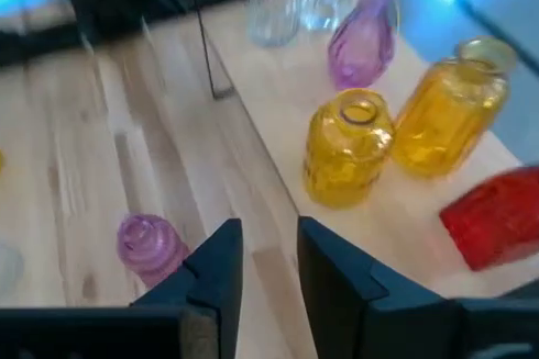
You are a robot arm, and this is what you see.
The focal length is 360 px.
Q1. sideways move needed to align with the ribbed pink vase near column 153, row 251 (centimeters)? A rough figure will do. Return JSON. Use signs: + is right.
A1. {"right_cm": -9}

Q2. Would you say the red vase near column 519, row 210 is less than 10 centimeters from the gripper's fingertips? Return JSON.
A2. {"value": false}

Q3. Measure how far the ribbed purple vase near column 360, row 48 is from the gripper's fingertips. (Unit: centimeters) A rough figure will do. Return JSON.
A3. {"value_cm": 27}

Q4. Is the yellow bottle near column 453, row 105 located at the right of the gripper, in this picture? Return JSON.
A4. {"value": true}

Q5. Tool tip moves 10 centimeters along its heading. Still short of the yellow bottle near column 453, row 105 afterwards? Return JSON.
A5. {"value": true}

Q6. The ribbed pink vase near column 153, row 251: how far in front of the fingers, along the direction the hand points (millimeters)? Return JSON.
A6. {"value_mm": 196}

